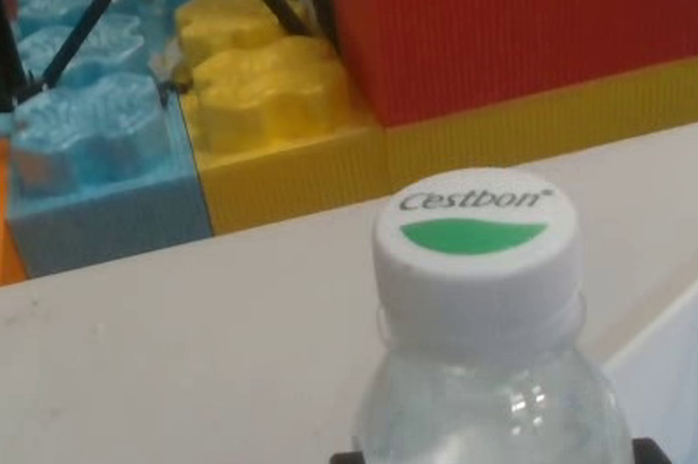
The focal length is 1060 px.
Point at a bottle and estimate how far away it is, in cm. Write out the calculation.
Position in the image: (491, 429)
Edges: (366, 459), (615, 402)
Size in the image = √((615 − 366)² + (459 − 402)²) = 255 px
Actual size ≈ 4.2 cm
Depth = focal length × actual size ÷ size in the image = 1060 × 4.2 ÷ 255 = 17.5 cm
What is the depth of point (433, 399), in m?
0.171
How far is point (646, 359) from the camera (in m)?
0.325
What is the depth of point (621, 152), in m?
0.554
